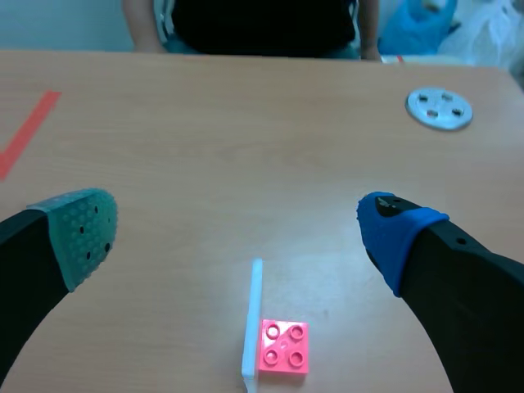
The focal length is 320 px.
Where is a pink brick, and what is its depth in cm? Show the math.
Position in the image: (284, 346)
Opposite edges: (282, 372), (285, 321)
Apparent span = √((285 - 282)² + (372 - 321)²) = 51 px
Real span ≈ 3.1 cm
Depth = focal length · real span / apparent span = 320 · 3.1 / 51 = 19.5 cm
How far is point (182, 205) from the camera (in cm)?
30.4
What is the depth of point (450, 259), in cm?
7.4
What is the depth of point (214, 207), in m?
0.304
